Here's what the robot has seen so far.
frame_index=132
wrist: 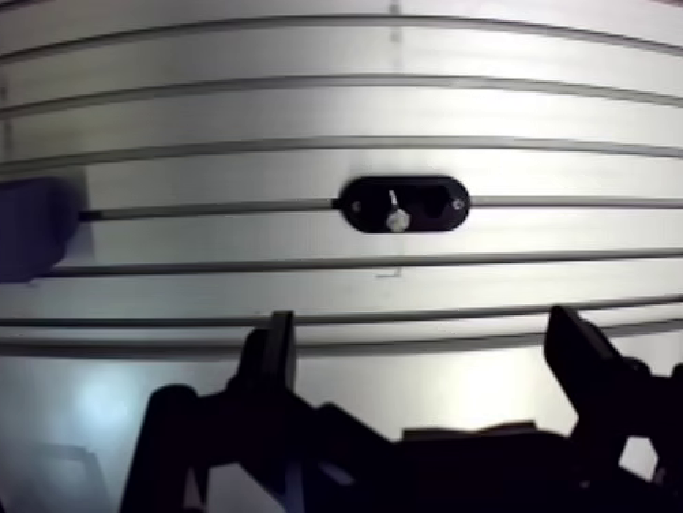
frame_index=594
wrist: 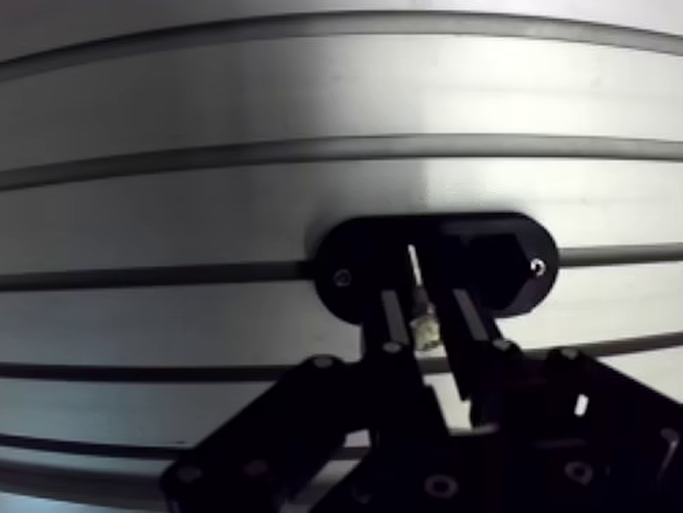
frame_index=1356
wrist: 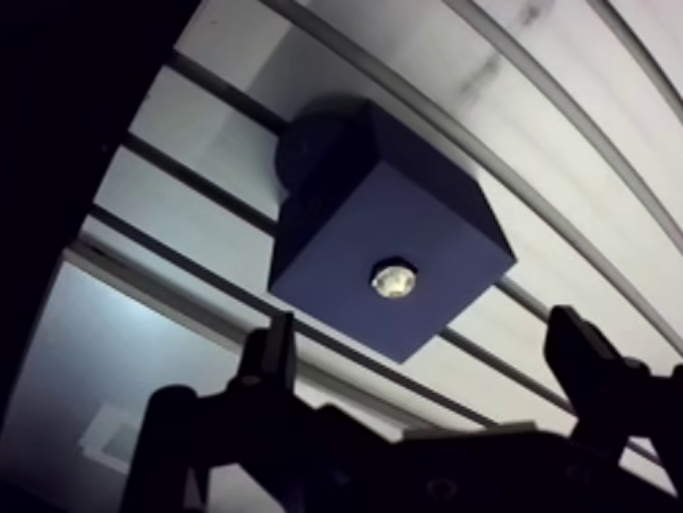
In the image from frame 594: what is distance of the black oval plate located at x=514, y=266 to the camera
208 mm
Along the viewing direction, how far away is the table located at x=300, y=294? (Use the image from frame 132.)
445 mm
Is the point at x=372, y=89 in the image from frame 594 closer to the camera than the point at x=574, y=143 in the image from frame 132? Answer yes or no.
Yes
